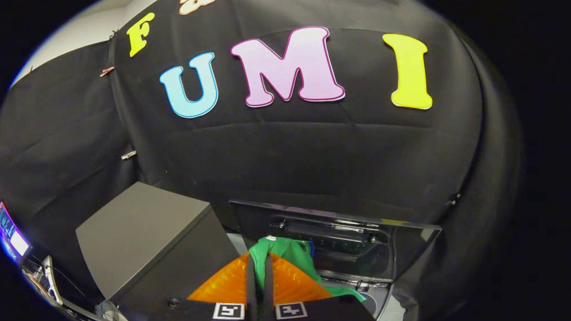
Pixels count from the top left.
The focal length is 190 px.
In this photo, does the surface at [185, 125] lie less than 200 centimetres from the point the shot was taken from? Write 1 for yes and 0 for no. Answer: 1
